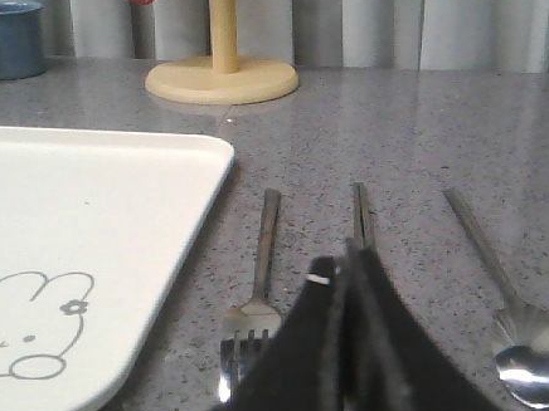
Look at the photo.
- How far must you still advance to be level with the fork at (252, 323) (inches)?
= 4.8
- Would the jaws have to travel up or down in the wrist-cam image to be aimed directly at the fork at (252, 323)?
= down
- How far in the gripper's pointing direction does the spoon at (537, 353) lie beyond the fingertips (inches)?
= 4.3
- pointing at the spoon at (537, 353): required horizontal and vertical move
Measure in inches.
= right: 3.1, down: 4.1
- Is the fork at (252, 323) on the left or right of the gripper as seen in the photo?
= left
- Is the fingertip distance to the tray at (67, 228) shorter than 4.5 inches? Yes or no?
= No
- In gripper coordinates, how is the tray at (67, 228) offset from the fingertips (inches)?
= left: 5.9, down: 3.8, forward: 7.9
